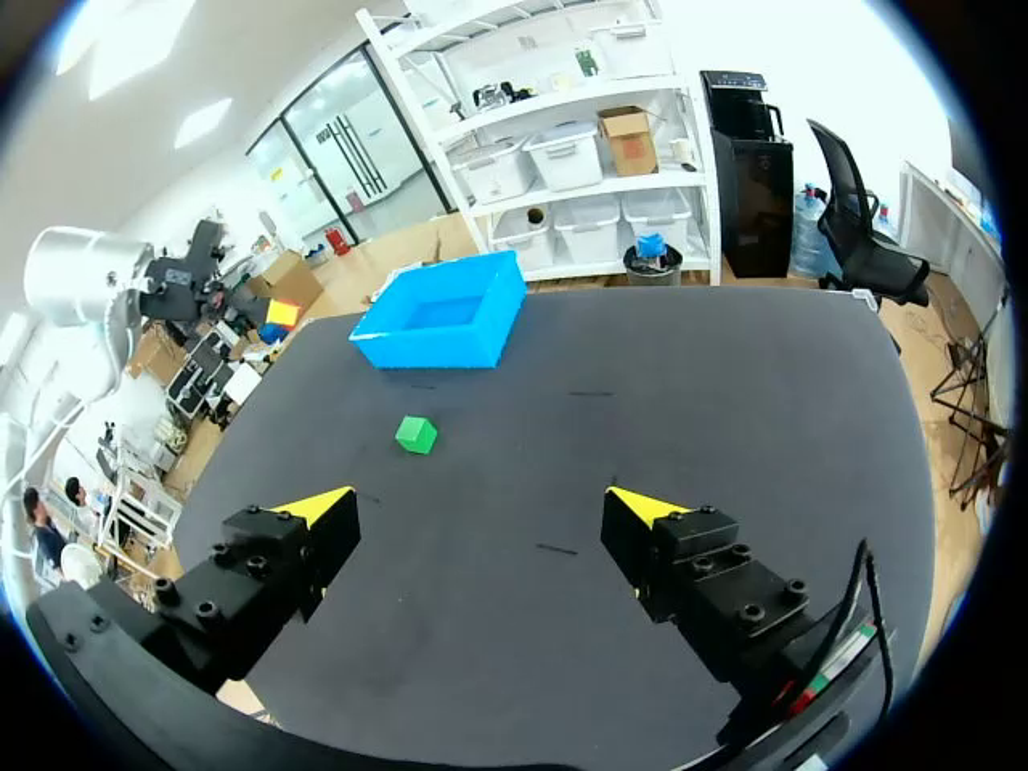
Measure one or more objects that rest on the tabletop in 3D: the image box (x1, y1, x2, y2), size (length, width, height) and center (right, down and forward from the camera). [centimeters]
green cube: [395, 416, 437, 455]; [3.9, 3.1, 2.8]; [-10.5, 5.9, 36.3] cm

